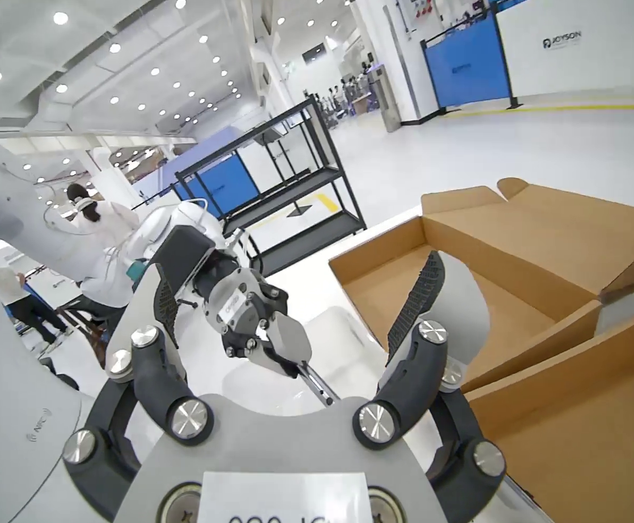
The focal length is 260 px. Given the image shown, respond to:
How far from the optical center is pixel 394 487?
0.052 m

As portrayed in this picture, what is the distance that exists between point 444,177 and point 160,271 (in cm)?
258.1

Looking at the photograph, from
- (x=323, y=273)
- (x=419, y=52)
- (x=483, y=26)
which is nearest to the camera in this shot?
(x=323, y=273)

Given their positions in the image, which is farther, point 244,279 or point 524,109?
point 524,109

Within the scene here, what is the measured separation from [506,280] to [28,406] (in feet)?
1.997

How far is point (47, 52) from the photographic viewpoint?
2733mm

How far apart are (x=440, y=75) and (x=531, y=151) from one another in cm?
231.1

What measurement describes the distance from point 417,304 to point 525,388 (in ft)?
0.808

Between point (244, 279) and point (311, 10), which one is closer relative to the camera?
point (244, 279)

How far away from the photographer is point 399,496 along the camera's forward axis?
5.1 cm

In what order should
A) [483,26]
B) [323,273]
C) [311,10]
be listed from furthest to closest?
[311,10] → [483,26] → [323,273]

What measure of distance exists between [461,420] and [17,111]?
19.317ft

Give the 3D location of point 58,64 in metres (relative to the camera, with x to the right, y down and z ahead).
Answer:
(-3.620, -2.750, 2.991)

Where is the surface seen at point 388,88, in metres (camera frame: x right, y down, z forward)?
(1.085, -2.648, 3.884)

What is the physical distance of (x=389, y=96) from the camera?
3948 millimetres

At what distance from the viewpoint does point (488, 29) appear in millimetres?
2648

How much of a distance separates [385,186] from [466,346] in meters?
2.768

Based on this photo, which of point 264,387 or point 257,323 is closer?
point 257,323

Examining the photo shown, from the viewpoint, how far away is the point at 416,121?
389.7 centimetres

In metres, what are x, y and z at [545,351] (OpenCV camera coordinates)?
(0.223, 0.089, 0.259)

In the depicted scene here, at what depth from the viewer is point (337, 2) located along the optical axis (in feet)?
14.401

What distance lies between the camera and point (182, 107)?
4899mm

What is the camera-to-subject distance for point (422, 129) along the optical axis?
3705 millimetres
